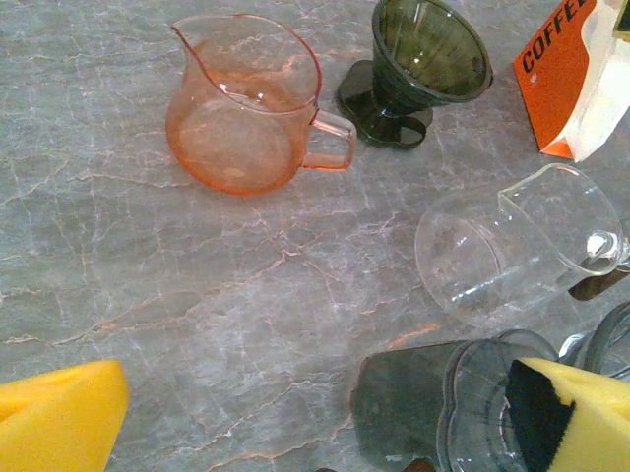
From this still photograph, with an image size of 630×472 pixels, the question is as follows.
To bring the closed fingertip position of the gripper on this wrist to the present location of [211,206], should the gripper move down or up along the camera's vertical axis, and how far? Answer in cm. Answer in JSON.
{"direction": "up", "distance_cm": 5.7}

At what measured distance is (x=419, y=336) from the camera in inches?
11.76

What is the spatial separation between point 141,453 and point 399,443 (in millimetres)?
146

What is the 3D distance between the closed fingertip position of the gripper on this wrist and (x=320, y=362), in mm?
180

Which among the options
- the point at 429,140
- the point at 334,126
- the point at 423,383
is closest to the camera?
the point at 423,383

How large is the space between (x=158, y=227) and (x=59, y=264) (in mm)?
61

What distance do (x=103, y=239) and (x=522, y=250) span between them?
0.277 metres

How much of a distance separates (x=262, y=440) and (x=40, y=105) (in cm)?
26.5

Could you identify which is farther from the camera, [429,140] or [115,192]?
[429,140]

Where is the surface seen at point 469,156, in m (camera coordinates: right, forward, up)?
(0.160, 0.387, 0.081)

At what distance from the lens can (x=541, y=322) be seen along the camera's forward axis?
13.63 inches

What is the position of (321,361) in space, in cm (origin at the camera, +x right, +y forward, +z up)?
(0.8, 26.6, -8.6)

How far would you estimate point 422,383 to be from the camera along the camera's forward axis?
0.204m

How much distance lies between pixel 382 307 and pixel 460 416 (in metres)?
0.122

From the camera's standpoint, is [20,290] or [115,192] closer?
[20,290]

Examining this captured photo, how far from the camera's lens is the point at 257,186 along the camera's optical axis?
0.955 ft

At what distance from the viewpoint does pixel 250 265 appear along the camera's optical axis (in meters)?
0.272

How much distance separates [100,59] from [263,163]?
0.471ft

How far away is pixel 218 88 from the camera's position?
0.205 metres

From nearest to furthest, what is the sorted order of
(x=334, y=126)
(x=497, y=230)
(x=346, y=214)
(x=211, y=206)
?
1. (x=334, y=126)
2. (x=211, y=206)
3. (x=346, y=214)
4. (x=497, y=230)

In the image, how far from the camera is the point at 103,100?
10.90 inches

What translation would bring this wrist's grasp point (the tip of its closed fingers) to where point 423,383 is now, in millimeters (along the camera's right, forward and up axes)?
(59, 109, -43)

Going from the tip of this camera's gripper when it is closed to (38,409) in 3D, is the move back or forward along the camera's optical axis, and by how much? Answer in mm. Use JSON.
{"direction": "back", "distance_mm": 25}

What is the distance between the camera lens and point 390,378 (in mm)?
241

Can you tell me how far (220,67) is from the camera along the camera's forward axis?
28.7cm

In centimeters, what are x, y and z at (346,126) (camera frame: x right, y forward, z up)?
(2.4, 25.0, 7.2)

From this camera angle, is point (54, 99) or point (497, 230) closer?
point (54, 99)
